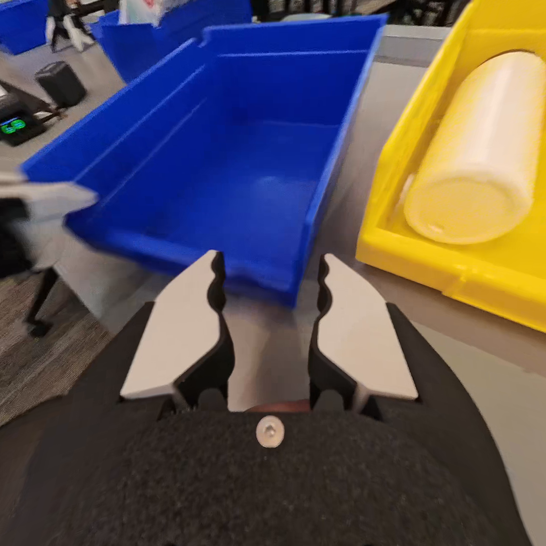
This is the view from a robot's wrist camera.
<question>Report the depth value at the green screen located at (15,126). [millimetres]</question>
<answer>Roughly 432 millimetres</answer>
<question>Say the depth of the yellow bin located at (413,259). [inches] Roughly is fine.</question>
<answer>Roughly 6 inches</answer>
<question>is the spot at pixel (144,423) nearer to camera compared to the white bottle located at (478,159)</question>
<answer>Yep</answer>
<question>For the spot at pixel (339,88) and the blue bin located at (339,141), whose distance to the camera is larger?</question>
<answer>The spot at pixel (339,88)</answer>
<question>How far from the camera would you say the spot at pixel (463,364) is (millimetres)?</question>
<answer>Roughly 154 millimetres</answer>
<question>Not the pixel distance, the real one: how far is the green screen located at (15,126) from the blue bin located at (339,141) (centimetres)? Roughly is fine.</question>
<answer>Roughly 63 centimetres</answer>
